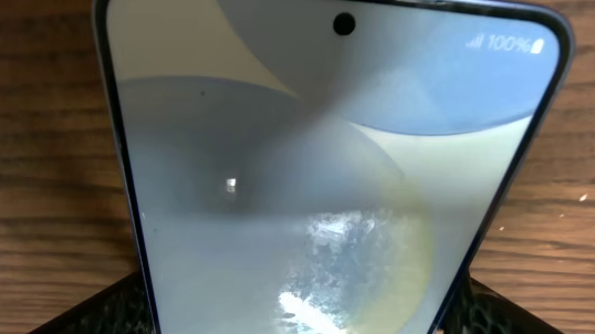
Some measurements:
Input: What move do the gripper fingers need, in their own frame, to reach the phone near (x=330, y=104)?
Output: The fingertips need to go 0.005 m to the right, 0.054 m up and 0.011 m back.
